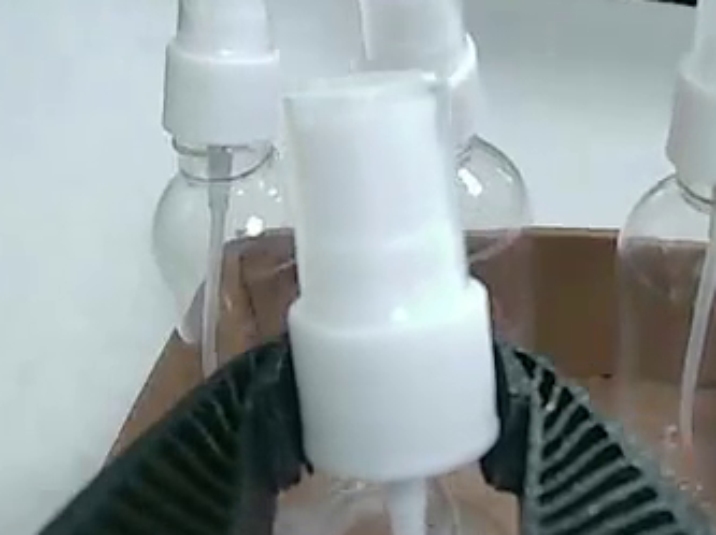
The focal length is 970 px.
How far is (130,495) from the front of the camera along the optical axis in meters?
0.10

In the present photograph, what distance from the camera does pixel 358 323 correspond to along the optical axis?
0.12 metres

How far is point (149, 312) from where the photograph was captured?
37.3 cm

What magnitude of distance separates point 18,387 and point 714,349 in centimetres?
25.0

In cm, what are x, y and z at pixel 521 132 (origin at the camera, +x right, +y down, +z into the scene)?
(7.6, -6.3, 44.4)

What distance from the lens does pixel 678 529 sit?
95 mm

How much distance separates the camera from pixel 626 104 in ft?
1.49

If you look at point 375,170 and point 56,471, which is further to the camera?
point 56,471

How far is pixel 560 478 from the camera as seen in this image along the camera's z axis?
4.12 inches

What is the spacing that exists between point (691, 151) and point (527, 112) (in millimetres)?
299

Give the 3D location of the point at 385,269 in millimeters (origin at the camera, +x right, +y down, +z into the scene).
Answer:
(3, 0, 116)

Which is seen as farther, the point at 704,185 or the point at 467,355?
the point at 704,185

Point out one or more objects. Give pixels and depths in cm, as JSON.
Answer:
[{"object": "bottle", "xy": [385, 306], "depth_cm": 11.6}]

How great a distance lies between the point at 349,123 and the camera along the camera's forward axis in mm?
113

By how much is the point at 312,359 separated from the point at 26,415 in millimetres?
243

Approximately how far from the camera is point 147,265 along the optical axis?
15.63 inches

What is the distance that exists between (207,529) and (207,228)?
11.4 centimetres
